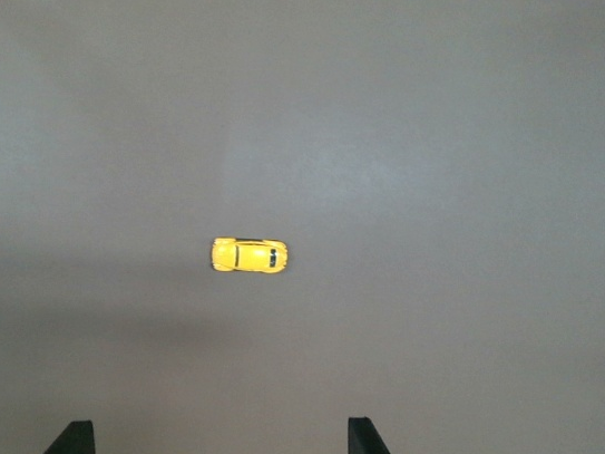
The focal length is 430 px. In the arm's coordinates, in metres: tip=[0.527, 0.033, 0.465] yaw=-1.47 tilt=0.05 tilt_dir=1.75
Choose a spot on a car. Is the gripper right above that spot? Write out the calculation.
Car: pixel (249, 256)
Where the gripper would land: (258, 271)
Gap right in the picture ≈ -0.012 m
Gap up in the picture ≈ 0.025 m
Picture right, in the arm's axes = (cos(yaw), sin(yaw)) = (cos(-1.47), sin(-1.47)) = (0.101, -0.995)
Picture up, in the arm's axes = (-sin(yaw), cos(yaw)) = (0.995, 0.101)
Move = gap right · picture right + gap up · picture up = -0.012 · (0.101, -0.995) + 0.025 · (0.995, 0.101) = (0.024, 0.014) m
Target = tip + move = (0.527, 0.033) + (0.024, 0.014) = (0.551, 0.047) m
Distance to move = √(0.024² + 0.014²) = 0.028 m
Lined up (within 0.02 m)? 0.028 ≥ 0.02, so no
